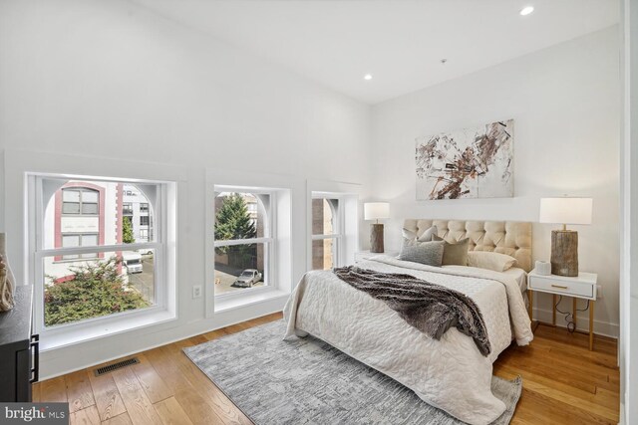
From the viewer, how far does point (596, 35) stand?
2.80 m

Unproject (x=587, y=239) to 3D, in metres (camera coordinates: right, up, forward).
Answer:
(2.61, -0.26, 2.88)

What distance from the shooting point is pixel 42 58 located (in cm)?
208

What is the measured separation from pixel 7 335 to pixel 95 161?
1.64 m

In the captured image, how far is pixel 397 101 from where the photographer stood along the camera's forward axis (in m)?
4.36

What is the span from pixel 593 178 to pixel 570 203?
1.90ft

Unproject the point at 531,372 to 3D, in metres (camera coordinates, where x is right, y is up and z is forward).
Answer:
(1.56, -1.18, 2.17)

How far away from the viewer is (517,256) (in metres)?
3.14

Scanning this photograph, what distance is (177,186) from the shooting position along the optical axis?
270 cm

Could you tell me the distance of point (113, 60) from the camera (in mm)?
2357

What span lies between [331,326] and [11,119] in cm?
268

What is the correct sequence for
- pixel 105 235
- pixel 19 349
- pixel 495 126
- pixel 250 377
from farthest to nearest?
1. pixel 495 126
2. pixel 105 235
3. pixel 250 377
4. pixel 19 349

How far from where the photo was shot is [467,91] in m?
3.65

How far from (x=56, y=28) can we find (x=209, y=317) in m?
2.63

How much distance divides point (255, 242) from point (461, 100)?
3.10 metres

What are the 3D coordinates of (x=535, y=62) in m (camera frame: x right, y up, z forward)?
(2.29, 1.59, 3.13)

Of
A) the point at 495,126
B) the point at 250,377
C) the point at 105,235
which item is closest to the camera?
the point at 250,377

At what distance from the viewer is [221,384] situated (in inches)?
80.3

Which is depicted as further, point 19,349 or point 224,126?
point 224,126

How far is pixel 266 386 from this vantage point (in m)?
2.02

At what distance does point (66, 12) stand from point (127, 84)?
56 centimetres

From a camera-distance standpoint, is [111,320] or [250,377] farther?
[111,320]

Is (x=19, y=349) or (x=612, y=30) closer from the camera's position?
(x=19, y=349)
